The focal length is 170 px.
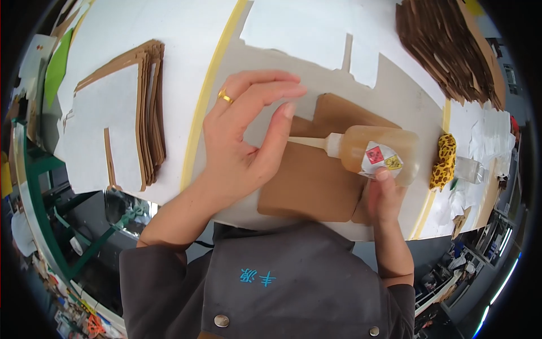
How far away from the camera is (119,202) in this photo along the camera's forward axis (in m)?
0.46

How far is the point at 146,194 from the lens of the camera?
0.23 meters

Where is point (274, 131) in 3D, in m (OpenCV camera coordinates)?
(0.005, -0.027, 0.134)

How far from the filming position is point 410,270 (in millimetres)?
217

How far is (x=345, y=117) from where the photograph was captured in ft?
0.78

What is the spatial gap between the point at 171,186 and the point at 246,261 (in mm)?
157

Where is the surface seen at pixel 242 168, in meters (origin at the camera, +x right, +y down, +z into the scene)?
(-0.020, 0.002, 0.138)

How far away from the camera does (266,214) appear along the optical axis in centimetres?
25.4

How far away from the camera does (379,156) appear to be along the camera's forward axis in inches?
5.96

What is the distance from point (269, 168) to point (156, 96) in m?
0.20

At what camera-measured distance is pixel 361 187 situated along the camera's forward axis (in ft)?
0.89

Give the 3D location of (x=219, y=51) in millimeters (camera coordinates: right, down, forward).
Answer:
(-69, -164, 204)

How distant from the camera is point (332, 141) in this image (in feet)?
0.63

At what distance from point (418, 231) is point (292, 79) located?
52.9cm

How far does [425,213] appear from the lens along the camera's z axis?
320 mm
